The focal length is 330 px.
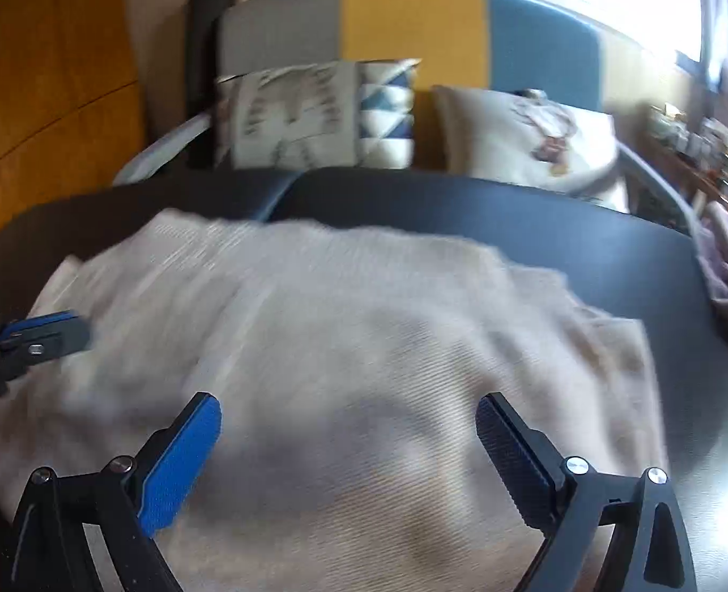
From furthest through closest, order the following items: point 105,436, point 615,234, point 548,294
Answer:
point 615,234, point 548,294, point 105,436

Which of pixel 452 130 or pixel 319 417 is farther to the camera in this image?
pixel 452 130

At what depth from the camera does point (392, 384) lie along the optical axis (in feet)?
0.437

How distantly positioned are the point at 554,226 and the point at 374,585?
0.341 m

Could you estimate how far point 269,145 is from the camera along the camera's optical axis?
0.718 meters

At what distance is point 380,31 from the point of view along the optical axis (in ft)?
2.111

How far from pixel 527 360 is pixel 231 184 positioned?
36.2cm

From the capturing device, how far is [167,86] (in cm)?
94.6

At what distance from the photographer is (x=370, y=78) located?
64.2 centimetres

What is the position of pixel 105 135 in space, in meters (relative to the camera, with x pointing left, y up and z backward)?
(0.968, 0.623, -0.847)

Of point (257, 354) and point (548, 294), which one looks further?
point (548, 294)

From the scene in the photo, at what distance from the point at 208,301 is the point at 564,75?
998 millimetres

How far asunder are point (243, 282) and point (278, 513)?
0.122m

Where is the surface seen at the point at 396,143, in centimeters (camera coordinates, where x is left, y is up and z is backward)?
(-7.7, 35.5, -70.7)

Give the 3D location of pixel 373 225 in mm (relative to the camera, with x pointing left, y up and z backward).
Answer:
(-8, 63, -289)

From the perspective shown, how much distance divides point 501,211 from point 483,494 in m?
0.283

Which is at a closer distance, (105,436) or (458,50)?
(105,436)

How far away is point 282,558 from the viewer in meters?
0.084

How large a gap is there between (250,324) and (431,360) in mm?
86

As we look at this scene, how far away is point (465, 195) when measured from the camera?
33.5cm

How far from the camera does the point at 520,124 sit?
2.005ft

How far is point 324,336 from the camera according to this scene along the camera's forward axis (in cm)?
14.8

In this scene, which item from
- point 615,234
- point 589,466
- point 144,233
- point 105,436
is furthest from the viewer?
point 615,234
